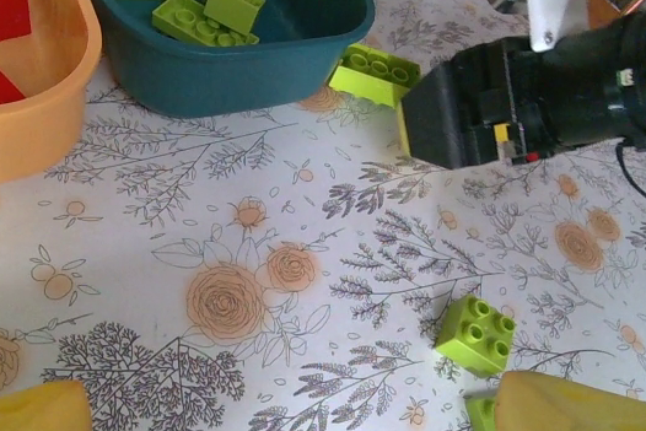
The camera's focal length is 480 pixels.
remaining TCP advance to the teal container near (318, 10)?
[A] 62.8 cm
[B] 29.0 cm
[B] 29.0 cm
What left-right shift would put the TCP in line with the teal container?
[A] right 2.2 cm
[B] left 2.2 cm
[A] right 2.2 cm
